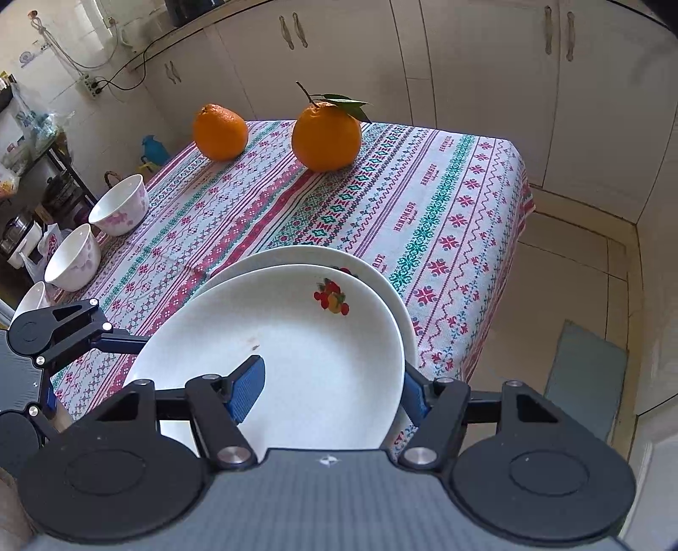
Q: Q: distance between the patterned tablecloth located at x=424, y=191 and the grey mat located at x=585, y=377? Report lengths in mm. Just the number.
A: 676
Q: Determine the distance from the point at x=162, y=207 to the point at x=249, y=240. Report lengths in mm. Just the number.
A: 206
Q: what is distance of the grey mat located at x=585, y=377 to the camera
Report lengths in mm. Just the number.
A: 560
